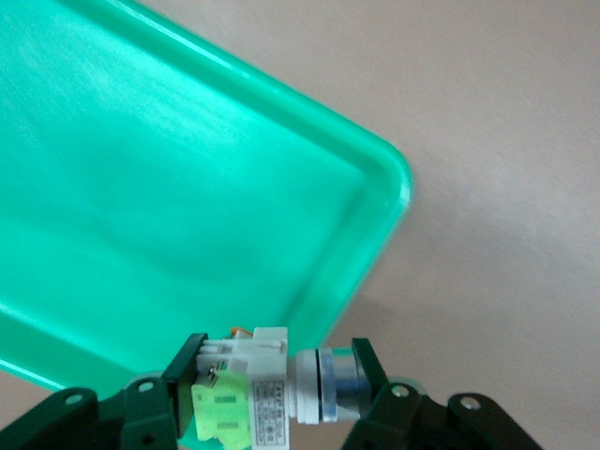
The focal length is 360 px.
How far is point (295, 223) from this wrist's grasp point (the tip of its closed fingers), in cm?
10.0

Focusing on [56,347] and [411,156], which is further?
[56,347]

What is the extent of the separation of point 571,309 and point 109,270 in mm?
327

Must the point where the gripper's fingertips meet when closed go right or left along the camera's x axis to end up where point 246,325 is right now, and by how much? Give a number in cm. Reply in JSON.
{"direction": "left", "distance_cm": 3.1}

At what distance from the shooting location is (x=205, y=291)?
0.832ft

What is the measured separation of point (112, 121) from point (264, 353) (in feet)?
0.576

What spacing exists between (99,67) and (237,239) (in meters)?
0.131

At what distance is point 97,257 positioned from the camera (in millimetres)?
248

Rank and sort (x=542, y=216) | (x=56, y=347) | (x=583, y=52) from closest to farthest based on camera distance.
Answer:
(x=583, y=52), (x=542, y=216), (x=56, y=347)

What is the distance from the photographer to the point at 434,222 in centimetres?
23.9

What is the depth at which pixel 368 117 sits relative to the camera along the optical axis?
22.0 cm

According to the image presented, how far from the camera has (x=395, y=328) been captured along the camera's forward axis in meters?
0.263

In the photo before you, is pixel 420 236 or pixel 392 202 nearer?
pixel 392 202

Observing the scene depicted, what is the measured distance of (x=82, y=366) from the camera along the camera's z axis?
263 millimetres

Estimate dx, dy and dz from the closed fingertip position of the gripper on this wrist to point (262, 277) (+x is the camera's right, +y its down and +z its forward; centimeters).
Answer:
(-1.7, -2.9, 8.6)

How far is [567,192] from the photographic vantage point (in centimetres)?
23.2

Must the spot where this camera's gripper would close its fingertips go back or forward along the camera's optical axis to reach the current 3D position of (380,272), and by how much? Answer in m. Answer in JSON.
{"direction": "forward", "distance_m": 0.086}

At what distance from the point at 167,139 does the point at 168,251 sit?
0.244 ft

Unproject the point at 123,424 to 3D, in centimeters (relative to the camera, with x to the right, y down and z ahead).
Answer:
(-4.6, 5.0, 9.3)

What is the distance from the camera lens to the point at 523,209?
0.772 ft

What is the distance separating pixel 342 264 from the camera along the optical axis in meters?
0.229

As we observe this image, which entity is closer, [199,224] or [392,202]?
[392,202]

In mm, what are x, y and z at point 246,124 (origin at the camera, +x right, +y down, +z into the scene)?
(-35, -64, 221)

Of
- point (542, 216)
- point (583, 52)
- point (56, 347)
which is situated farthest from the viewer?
point (56, 347)

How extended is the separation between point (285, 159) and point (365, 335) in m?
0.138

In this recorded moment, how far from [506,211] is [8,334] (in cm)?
35.3

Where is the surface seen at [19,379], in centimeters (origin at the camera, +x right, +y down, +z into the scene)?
(-21.9, 11.6, 27.8)
